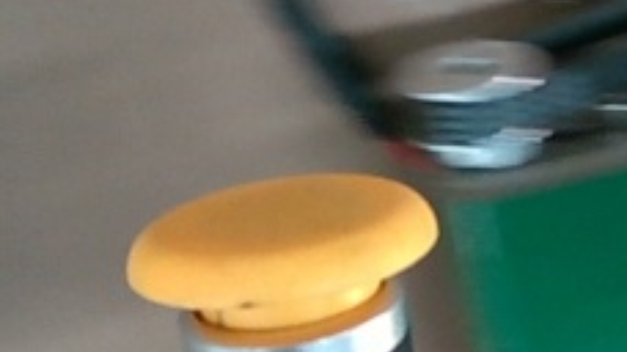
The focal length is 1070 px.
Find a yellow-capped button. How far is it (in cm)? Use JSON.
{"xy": [281, 254], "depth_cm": 12.7}
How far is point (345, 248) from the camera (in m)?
0.13
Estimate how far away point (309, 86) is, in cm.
29.4
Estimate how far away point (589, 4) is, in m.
0.30
